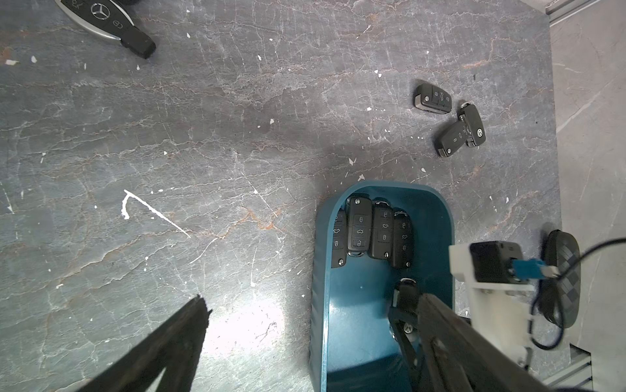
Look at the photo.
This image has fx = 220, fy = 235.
Between the surface at 466,213 and the surface at 469,328, which is nearer the lens?
the surface at 469,328
Between the surface at 487,299 and the surface at 350,180, which is nearer the lens?
the surface at 487,299
What is the depth value of the surface at 107,219? Answer in inches.
7.8 in
I'd like the distance from the camera to the surface at 111,75. Answer in inches.
8.0 in
In this picture, how far from the camera is the surface at 63,326? Answer in inches.
7.2 in
Based on this photo, what's the distance between the surface at 466,213 and the surface at 63,326? Answer in inches.
19.8 in
